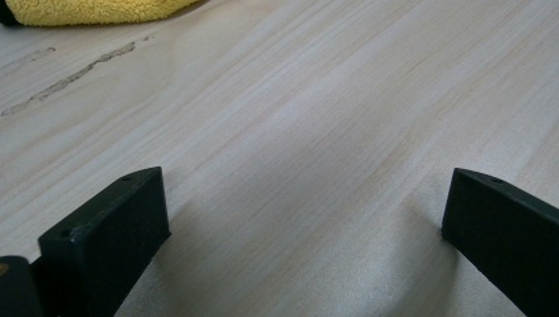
Looking through the camera, the spot at x=71, y=16 is about 136 mm away.
distance from the spot at x=137, y=58 to the spot at x=526, y=74 is roughly 178 mm
In this image, the depth of the spot at x=206, y=202 is roughly 102 mm.
Measured point to point, the spot at x=206, y=202 and the spot at x=505, y=64 are 146 mm apart.
